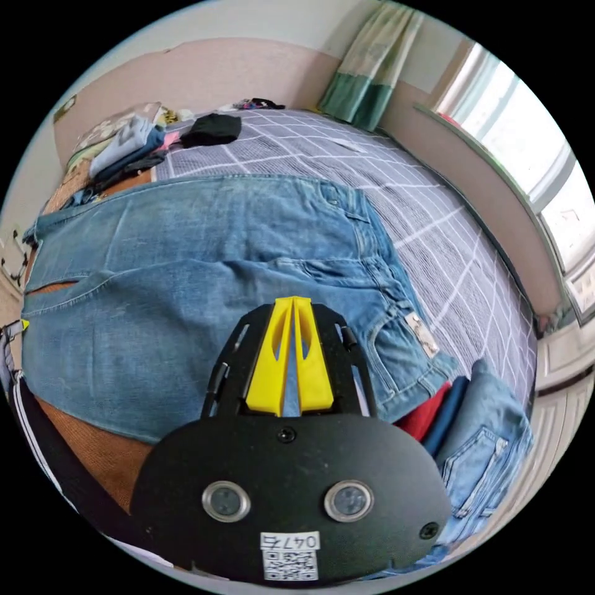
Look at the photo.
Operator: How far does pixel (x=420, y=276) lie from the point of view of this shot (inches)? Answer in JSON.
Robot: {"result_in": 15.8}
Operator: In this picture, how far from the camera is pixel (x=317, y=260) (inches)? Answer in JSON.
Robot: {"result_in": 12.4}
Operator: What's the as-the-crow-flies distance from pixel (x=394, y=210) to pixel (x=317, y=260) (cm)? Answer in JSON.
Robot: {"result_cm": 39.7}
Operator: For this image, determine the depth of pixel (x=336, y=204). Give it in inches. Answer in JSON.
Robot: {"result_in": 15.5}
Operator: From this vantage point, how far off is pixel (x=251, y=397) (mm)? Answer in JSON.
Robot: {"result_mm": 62}
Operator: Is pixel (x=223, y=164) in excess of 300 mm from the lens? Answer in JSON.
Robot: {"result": true}
